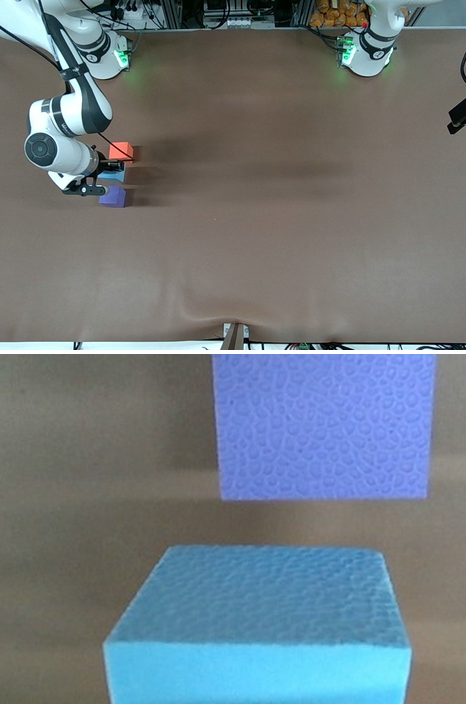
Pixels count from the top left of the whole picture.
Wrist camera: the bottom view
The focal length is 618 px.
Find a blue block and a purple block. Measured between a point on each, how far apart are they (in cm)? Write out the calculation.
Blue block: at (257, 688), depth ≈ 12.1 cm
Purple block: at (325, 390), depth ≈ 16.6 cm
Difference across the image ≈ 6.8 cm
Depth difference = 16.6 − 12.1 = 4.5 cm
Distance = √(difference across the image² + depth difference²) = √(6.8² + 4.5²) = 8.2 cm
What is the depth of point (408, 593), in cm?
25.8
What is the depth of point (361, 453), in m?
0.172
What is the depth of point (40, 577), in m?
0.256
